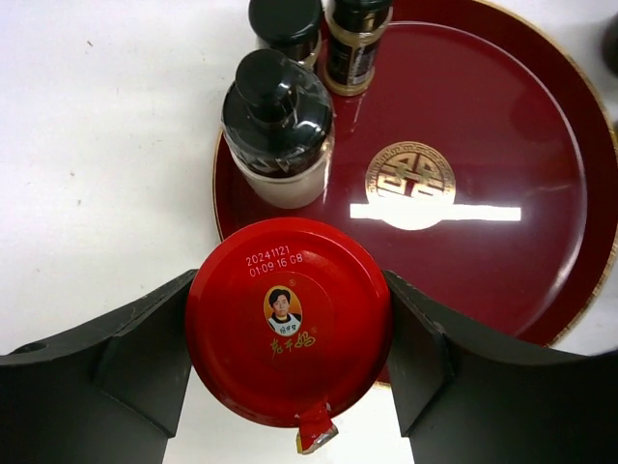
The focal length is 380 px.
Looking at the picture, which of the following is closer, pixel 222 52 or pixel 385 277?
pixel 385 277

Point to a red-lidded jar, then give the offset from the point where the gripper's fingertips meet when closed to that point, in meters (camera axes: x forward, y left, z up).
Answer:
[289, 309], offset (-0.033, -0.001, -0.006)

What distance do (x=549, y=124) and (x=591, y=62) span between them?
6.8 cm

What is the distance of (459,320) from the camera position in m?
0.092

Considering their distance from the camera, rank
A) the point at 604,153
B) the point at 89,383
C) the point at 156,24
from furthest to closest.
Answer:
the point at 156,24 → the point at 604,153 → the point at 89,383

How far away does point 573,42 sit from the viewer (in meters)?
0.311

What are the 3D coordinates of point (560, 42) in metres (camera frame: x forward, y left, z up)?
(0.311, -0.216, 0.163)

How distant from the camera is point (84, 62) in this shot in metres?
0.316

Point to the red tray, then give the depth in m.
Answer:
(541,193), 0.294 m

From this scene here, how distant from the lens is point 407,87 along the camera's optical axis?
0.306 meters

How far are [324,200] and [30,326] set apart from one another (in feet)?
0.831

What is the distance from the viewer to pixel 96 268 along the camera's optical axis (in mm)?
298

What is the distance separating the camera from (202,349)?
11.6 centimetres

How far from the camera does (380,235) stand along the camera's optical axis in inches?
11.56

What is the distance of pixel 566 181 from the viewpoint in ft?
0.964

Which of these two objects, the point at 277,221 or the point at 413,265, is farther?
the point at 413,265

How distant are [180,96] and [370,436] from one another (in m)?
0.309

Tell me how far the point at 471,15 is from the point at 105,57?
303 millimetres

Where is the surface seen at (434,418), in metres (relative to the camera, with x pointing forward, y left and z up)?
(0.086, -0.031, -0.042)
